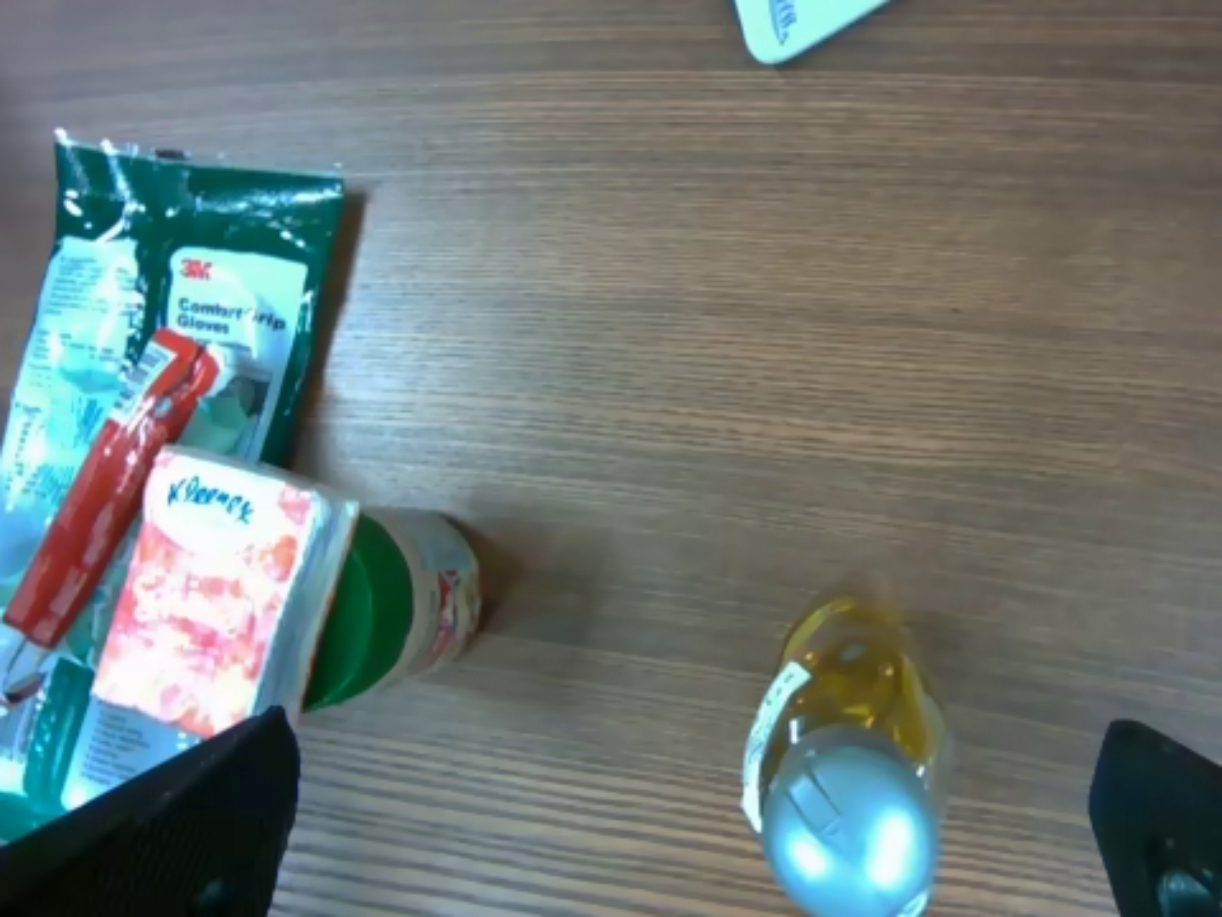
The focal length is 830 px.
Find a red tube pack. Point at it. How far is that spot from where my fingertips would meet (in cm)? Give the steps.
Where the fingertips would meet: at (692, 760), depth ≈ 9.5 cm
Red tube pack: at (169, 380), depth ≈ 30.7 cm
Ahead = object depth - fingertip depth = 30.7 - 9.5 = 21.2 cm
Right of the fingertips ≈ -19.7 cm
Down from the fingertips ≈ -6.3 cm
Straight-line distance = √(ahead² + right² + down²) = √(21.2² + (-19.7)² + (-6.3)²) = 29.6 cm
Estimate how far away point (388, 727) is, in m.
0.330
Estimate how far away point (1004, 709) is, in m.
0.294
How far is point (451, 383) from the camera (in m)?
0.339
